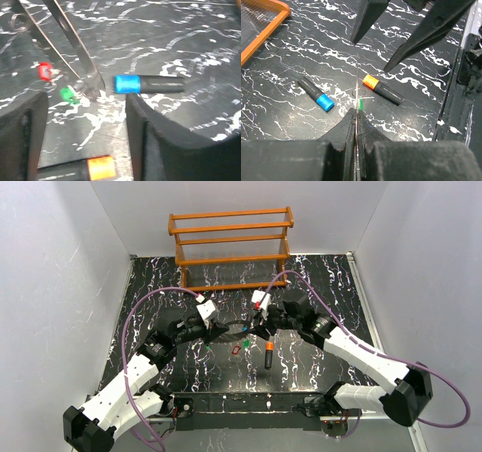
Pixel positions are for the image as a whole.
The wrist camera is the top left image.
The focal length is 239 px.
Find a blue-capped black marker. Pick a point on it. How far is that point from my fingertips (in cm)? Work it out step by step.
Where the fingertips would meet: pixel (85, 96), depth ≈ 14.9 cm
Blue-capped black marker: pixel (148, 84), depth ≈ 34.5 cm
Forward = object depth − fingertip depth = 34.5 − 14.9 = 19.6 cm
Right of the fingertips ≈ 8.0 cm
Down from the fingertips ≈ 0.5 cm
Distance = √(forward² + right² + down²) = √(19.6² + 8.0² + 0.5²) = 21.2 cm
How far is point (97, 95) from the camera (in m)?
0.350
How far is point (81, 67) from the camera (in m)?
0.354
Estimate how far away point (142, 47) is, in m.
0.372
